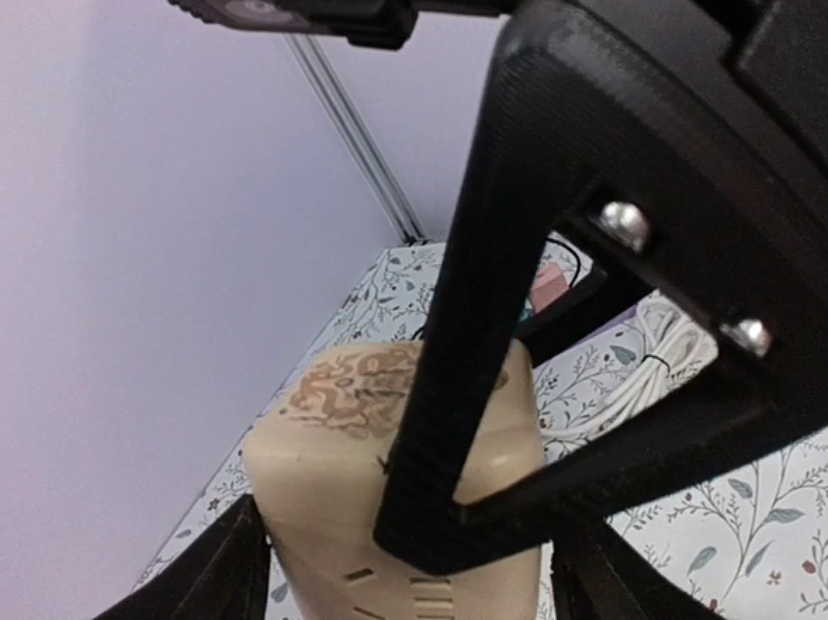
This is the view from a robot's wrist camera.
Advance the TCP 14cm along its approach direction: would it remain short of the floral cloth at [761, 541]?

nope

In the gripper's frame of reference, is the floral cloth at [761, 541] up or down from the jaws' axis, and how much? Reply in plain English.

In the end effector frame, the vertical misalignment between the approach axis and the floral cloth at [761, 541] is 17.3cm down.

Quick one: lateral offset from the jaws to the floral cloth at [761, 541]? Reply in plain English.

Compared with the fingertips, the floral cloth at [761, 541] sits off to the side by 23.8cm right.

